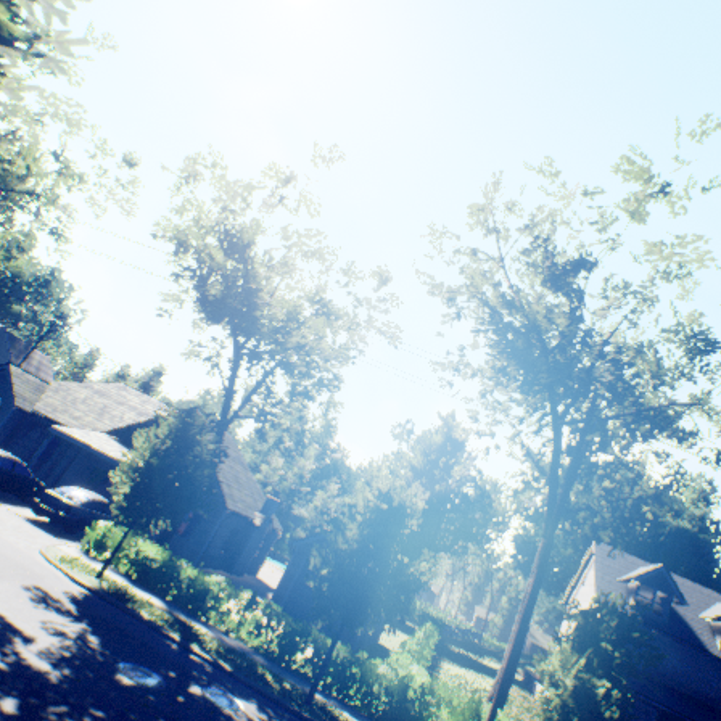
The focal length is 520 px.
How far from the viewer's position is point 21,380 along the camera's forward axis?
118 feet

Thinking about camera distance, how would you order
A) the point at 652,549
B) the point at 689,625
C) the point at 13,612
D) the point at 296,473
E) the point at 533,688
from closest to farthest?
the point at 13,612, the point at 689,625, the point at 533,688, the point at 652,549, the point at 296,473

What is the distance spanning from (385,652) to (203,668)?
68.4 feet

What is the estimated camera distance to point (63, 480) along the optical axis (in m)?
33.6

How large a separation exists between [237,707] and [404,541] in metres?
6.09

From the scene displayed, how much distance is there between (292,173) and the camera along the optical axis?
19.8m

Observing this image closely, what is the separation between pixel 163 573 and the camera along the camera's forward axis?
2027 cm

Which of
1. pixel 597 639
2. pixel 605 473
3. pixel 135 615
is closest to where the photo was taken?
pixel 597 639

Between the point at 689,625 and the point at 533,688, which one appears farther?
the point at 533,688

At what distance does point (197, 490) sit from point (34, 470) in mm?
21106

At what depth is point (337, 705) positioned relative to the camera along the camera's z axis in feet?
54.1

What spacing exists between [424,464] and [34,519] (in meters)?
46.2

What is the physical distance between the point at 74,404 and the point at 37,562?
2267 centimetres

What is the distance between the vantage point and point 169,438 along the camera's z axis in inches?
758

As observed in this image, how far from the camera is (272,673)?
16.6 meters

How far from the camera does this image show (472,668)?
147 ft

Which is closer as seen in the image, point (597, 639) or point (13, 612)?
point (13, 612)

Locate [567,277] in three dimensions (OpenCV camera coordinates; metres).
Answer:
(8.14, -3.23, 19.24)

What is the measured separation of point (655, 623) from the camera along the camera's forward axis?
94.6ft

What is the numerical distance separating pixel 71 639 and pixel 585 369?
20349mm

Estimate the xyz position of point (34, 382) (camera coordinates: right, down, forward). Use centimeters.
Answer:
(-2174, 141, 3731)

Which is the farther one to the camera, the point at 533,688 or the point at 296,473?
the point at 296,473

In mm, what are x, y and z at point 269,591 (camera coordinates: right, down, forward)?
(-5564, 14784, 34136)
